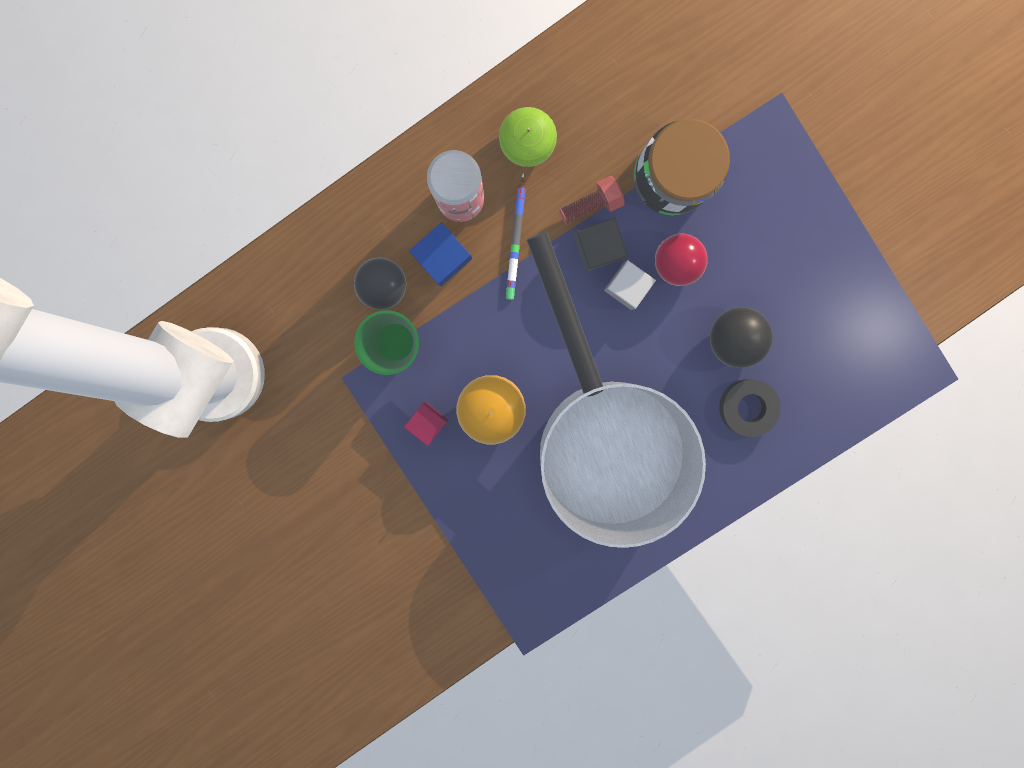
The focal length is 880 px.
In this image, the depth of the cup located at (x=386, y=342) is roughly 39.1 in.
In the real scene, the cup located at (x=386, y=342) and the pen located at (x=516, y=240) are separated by 7.3 in, point to point.
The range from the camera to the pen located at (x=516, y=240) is 38.7 in.
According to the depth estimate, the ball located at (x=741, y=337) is 36.7 in from the camera.
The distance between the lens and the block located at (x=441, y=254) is 37.3 in.
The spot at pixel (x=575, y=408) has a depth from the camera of 39.3 in.
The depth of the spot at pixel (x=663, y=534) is 36.0 in.
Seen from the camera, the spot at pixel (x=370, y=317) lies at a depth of 36.2 in.
